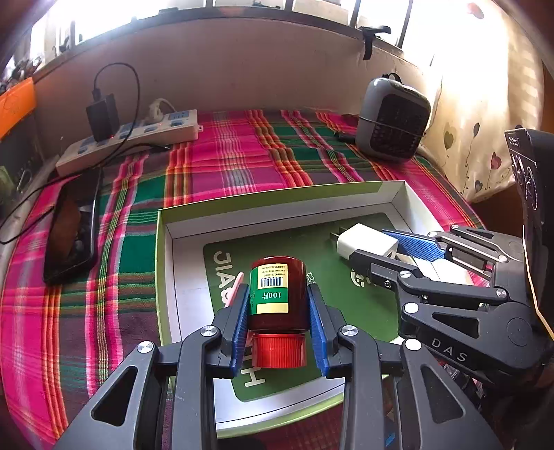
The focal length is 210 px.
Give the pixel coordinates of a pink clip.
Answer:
(234, 289)

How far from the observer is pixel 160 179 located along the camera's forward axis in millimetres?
207

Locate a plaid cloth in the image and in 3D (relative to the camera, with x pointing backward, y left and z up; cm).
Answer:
[242,155], at (-25.3, 4.3, 10.0)

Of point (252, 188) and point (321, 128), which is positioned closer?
point (252, 188)

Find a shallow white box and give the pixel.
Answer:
(277,207)

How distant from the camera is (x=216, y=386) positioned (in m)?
0.101

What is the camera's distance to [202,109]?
1.110ft

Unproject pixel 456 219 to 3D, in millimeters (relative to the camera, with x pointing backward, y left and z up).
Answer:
(-244, -279, 24)

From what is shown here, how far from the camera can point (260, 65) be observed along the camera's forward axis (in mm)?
301

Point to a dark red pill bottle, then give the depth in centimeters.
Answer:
(278, 294), 9.8 centimeters

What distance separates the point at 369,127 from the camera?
26.4cm

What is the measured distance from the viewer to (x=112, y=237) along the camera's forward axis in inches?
6.09

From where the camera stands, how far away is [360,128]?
0.911 feet

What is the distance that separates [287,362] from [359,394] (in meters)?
0.046

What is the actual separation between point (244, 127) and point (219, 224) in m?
0.216

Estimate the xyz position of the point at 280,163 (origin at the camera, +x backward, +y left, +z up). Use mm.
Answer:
(-251, -5, 87)

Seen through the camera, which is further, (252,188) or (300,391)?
(252,188)

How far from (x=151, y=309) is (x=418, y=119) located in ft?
1.320

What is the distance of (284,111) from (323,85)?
0.106 metres

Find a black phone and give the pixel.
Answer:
(72, 225)

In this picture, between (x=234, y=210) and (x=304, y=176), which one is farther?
(x=304, y=176)

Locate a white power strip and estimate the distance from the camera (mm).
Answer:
(131,138), 228 mm

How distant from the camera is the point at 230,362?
6.7 cm
